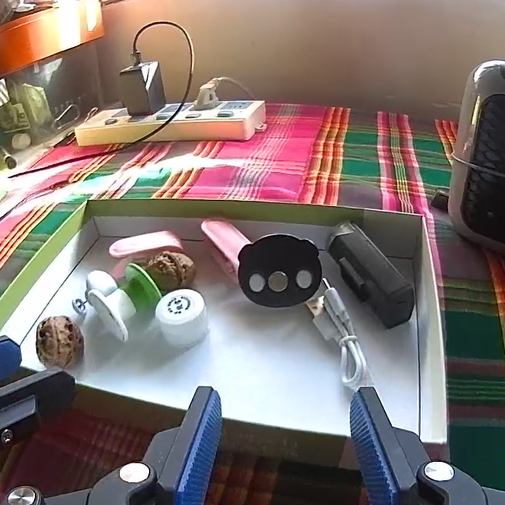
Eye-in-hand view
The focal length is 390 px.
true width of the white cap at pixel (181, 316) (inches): 1.1
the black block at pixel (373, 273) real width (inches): 1.0
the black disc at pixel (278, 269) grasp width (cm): 4.7
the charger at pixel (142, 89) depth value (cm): 40.8
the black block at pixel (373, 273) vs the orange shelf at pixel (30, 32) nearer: black block
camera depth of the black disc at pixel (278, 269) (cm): 21.7
